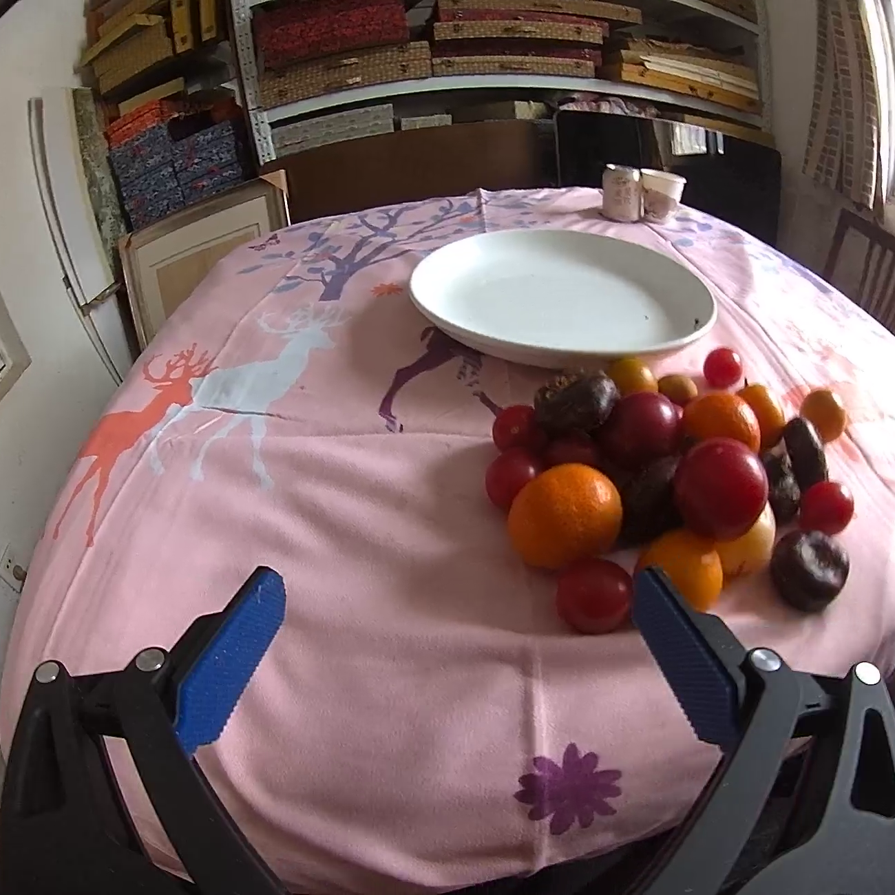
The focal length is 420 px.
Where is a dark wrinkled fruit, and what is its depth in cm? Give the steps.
Pixel: (575, 402)
Edge pixels: (535, 409), (620, 396)
Apparent size = √((620 - 535)² + (409 - 396)²) = 86 px
True size ≈ 4.1 cm
Distance from the camera = focal length · true size / apparent size = 420 · 4.1 / 86 = 20.0 cm
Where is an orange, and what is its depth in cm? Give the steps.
Pixel: (564, 517)
Edge pixels: (509, 534), (619, 495)
Apparent size = √((619 - 509)² + (534 - 495)²) = 117 px
True size ≈ 4.6 cm
Distance from the camera = focal length · true size / apparent size = 420 · 4.6 / 117 = 16.5 cm
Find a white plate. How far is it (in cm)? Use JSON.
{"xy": [522, 297], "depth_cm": 35.7}
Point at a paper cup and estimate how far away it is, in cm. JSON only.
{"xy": [664, 188], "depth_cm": 50.7}
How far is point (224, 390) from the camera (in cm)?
30.4
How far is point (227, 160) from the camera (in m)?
1.02
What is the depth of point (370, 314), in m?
0.37
